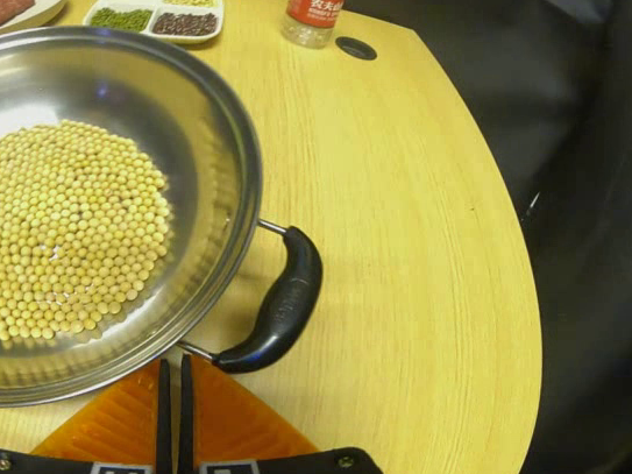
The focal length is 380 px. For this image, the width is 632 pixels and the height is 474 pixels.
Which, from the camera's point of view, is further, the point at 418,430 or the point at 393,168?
the point at 393,168

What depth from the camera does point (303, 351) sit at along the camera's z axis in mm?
210

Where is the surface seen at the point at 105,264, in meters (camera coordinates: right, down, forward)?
(-0.109, 0.019, 0.174)

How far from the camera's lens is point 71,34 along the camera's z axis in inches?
6.93

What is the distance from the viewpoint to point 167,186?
20.3 cm

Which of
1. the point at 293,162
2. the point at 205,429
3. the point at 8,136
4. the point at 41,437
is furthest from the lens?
the point at 293,162

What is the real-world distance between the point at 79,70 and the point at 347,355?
0.274 meters

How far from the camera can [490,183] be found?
374 millimetres

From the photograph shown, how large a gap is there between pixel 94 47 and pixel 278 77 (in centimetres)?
19.9

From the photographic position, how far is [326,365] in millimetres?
211

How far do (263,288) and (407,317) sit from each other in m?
0.103

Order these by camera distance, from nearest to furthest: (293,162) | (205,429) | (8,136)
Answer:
1. (205,429)
2. (8,136)
3. (293,162)

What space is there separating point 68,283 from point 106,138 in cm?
11.4

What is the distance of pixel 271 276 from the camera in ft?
0.752

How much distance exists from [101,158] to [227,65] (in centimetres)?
20.1

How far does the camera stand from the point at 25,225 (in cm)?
16.4

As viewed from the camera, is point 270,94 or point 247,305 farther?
point 270,94

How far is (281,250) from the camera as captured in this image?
0.794ft

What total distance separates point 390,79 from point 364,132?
13.2 centimetres

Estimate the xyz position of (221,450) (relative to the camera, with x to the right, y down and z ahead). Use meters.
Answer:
(-0.019, 0.065, 0.084)

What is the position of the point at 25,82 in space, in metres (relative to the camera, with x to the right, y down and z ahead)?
(-0.191, -0.125, 0.179)

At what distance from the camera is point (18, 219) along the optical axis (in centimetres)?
16.4

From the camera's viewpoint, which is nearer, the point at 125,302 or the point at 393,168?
the point at 125,302
